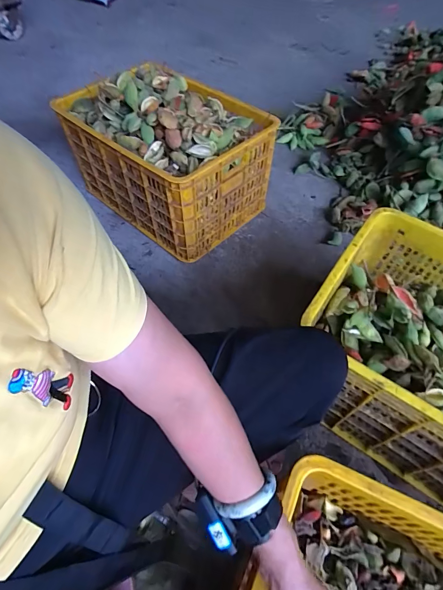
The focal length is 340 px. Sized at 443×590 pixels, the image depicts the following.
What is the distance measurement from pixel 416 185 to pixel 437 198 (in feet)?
0.25

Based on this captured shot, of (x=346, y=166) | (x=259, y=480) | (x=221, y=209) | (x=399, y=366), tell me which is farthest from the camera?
(x=346, y=166)

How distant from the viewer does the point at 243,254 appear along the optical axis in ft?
3.65

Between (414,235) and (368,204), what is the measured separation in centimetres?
43.2

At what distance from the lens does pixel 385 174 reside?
1.15 meters

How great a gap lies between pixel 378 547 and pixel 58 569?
50.9 centimetres

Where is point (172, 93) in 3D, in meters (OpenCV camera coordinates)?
(-0.149, -0.618, 1.030)

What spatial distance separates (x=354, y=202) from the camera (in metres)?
1.18

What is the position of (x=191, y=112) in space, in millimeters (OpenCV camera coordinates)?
(-86, -530, 973)

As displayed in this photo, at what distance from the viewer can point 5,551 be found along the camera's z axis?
28.3 cm

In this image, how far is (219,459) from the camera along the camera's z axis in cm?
33.3

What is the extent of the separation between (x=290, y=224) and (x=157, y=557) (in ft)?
3.33

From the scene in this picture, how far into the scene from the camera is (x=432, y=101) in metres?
1.08

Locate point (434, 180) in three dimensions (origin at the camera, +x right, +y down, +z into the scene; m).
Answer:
(0.648, -0.350, 1.021)

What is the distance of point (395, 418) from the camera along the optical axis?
1.991 ft

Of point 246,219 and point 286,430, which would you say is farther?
point 246,219

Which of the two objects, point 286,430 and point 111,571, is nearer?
point 111,571

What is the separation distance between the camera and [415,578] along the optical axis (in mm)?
535

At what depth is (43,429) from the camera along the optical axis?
0.24 m

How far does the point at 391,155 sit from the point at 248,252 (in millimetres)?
590

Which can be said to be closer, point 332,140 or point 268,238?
point 268,238

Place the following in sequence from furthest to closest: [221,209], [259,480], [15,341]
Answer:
1. [221,209]
2. [259,480]
3. [15,341]

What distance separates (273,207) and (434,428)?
2.895 ft
